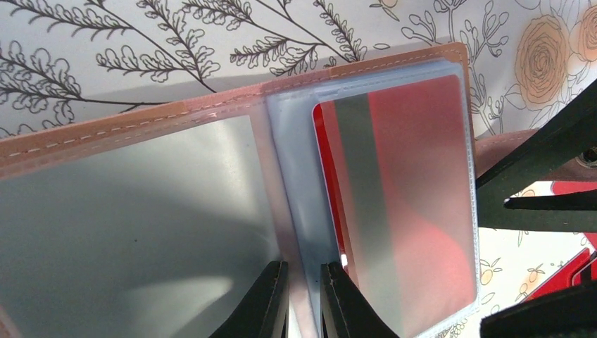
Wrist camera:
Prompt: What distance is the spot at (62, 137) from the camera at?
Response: 6.8 centimeters.

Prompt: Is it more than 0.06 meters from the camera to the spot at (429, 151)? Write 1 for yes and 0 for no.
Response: 1

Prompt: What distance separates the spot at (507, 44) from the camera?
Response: 12.5 centimeters.

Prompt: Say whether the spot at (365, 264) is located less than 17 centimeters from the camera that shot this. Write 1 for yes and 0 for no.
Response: 1

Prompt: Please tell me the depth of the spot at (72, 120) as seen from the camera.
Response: 7.0 centimeters.

